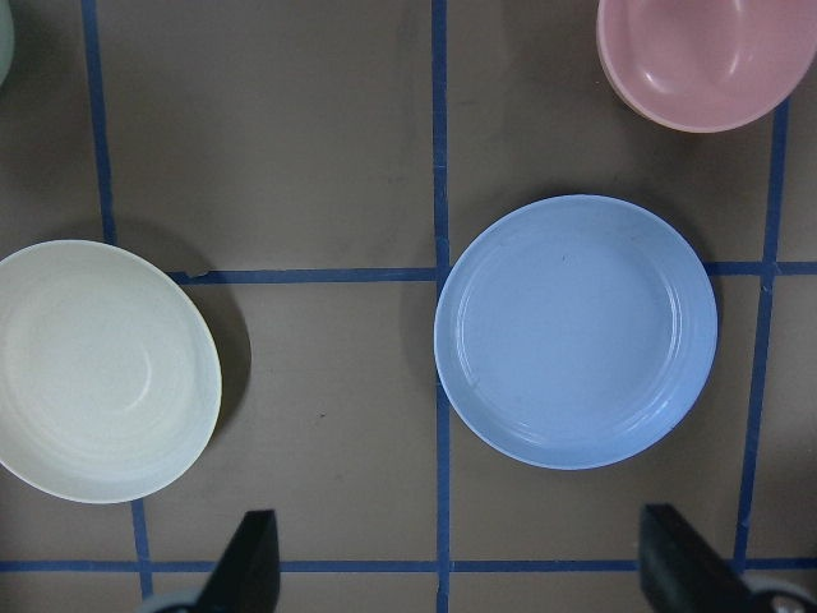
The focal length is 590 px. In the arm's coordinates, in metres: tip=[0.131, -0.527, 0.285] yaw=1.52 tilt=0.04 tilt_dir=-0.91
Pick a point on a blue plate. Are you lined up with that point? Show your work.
Blue plate: at (575, 330)
Where the gripper would land: (441, 341)
Offset right in the image ≈ 0.102 m
Offset up in the image ≈ 0.004 m
Image right, in the arm's axes = (cos(yaw), sin(yaw)) = (cos(1.52), sin(1.52)) = (0.051, 0.999)
Image up, in the arm's axes = (-sin(yaw), cos(yaw)) = (-0.999, 0.051)
Move = offset right × image right + offset up × image up = 0.102 × (0.051, 0.999) + 0.004 × (-0.999, 0.051) = (0.001, 0.102) m
New position = tip + move = (0.131, -0.527) + (0.001, 0.102) = (0.132, -0.425) m
Length of the move = √(0.001² + 0.102²) = 0.102 m
Lined up (within 0.02 m)? 0.102 ≥ 0.02, so no
